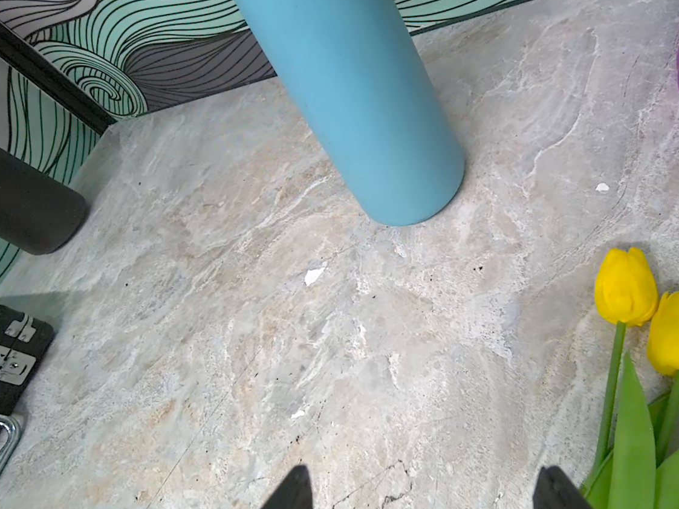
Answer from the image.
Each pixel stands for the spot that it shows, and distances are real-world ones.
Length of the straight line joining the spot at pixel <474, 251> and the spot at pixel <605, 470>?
approx. 165 millimeters
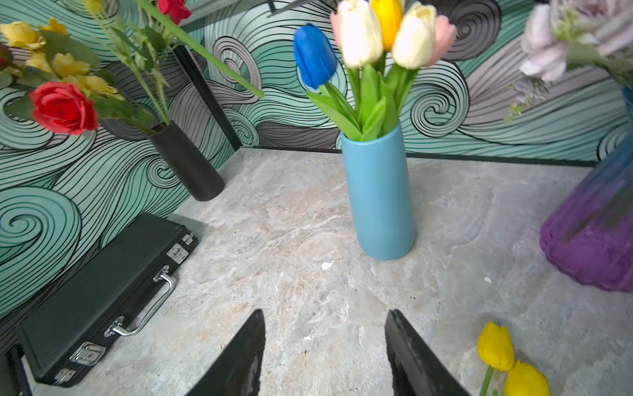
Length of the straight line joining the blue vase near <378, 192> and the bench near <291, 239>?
approx. 251 millimeters
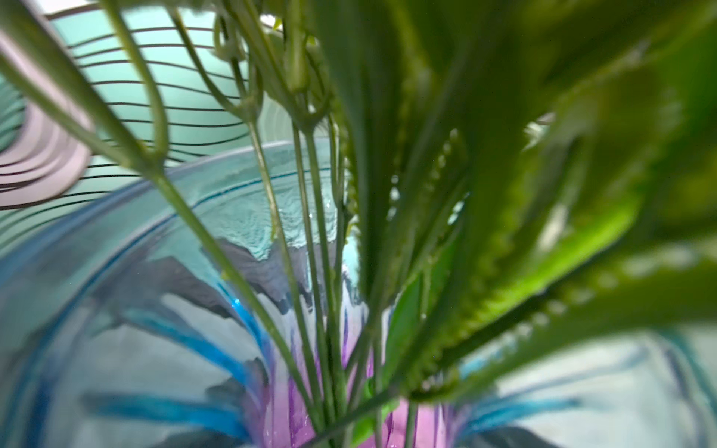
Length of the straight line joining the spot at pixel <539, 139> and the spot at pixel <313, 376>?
approx. 131 millimeters
